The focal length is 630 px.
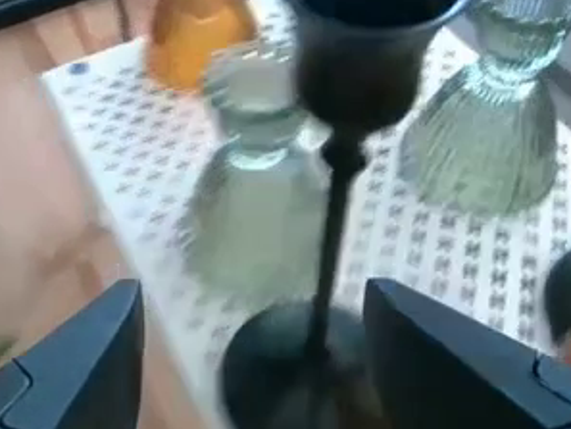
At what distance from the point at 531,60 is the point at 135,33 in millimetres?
437

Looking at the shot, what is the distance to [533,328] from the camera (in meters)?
0.253

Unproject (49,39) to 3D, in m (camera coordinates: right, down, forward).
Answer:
(-0.230, -0.171, 0.588)

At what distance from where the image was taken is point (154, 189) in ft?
0.968

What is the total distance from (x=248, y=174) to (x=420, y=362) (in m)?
0.157

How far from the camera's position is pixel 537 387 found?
73 millimetres

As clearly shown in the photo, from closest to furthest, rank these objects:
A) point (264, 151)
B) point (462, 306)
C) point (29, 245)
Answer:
1. point (264, 151)
2. point (462, 306)
3. point (29, 245)

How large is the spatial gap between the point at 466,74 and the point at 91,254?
0.937ft

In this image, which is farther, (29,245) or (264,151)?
(29,245)

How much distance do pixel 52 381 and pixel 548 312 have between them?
22.7 cm

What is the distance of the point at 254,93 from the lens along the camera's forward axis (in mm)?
204

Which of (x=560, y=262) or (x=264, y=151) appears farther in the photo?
(x=560, y=262)

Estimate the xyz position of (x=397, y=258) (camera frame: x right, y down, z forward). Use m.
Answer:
(0.046, 0.018, 0.272)

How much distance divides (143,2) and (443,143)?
44.3 cm

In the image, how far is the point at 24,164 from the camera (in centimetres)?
48.8

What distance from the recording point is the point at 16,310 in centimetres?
40.8

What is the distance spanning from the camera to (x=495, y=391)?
73mm

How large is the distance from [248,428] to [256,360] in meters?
0.023

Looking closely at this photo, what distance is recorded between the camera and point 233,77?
205 mm

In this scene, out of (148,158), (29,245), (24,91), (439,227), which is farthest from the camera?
(24,91)

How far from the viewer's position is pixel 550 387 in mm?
73

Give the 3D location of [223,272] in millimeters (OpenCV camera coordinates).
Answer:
(-26, 24, 260)

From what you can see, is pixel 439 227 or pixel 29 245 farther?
pixel 29 245
